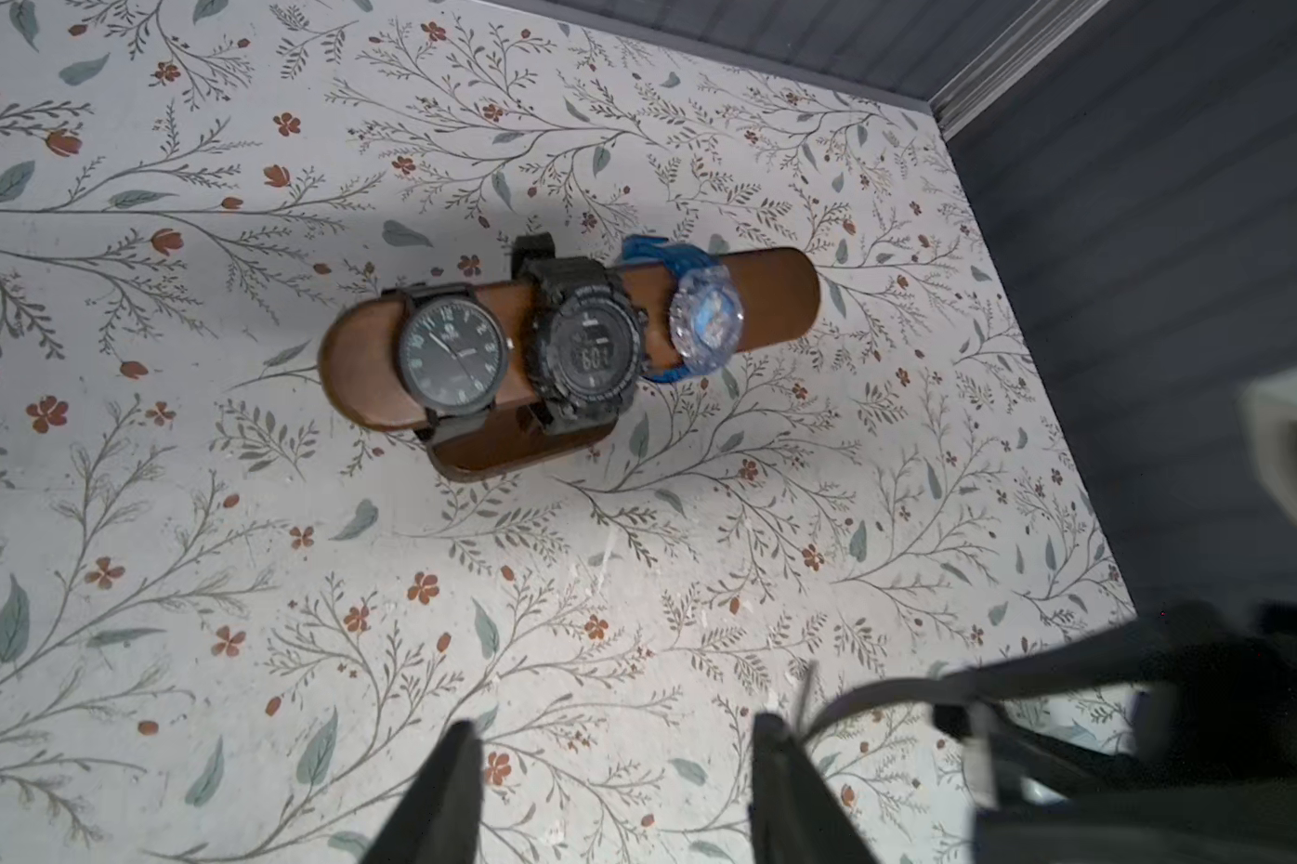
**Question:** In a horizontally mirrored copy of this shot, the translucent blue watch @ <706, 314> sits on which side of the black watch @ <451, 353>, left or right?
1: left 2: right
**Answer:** 1

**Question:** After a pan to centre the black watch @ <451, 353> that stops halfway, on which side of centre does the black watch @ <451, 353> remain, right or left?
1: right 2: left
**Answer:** 2

